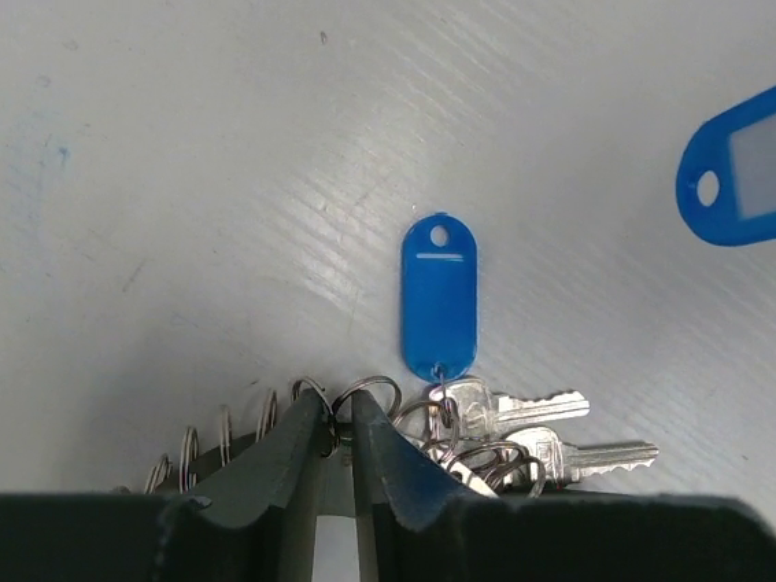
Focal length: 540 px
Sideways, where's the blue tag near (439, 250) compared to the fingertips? Something like 3.0 cm to the right.
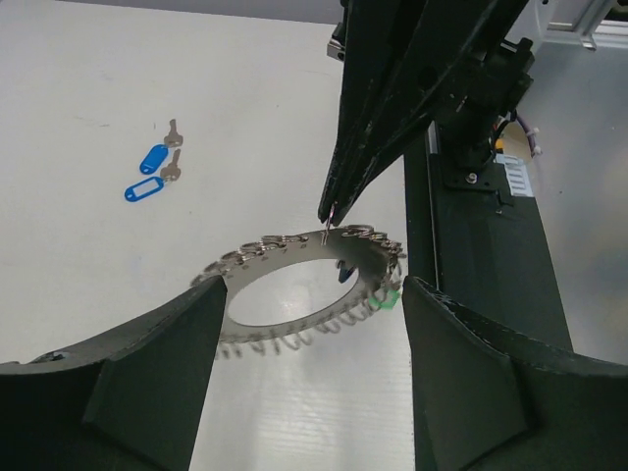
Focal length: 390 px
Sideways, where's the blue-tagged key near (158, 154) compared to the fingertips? Something like 20.4 cm to the left.
